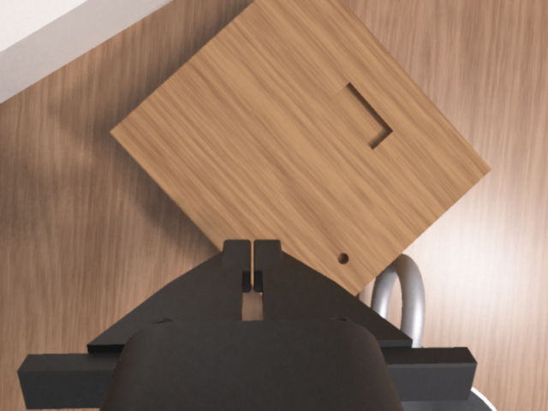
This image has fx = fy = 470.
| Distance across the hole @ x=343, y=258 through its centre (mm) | 5 |
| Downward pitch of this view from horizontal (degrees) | 87 |
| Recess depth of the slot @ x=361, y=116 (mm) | 5 |
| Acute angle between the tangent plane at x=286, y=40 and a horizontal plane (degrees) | 0 |
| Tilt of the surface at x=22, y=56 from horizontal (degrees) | 90 |
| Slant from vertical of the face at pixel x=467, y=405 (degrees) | 2 |
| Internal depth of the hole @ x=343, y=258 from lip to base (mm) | 5 |
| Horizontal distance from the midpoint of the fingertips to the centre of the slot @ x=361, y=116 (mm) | 69 |
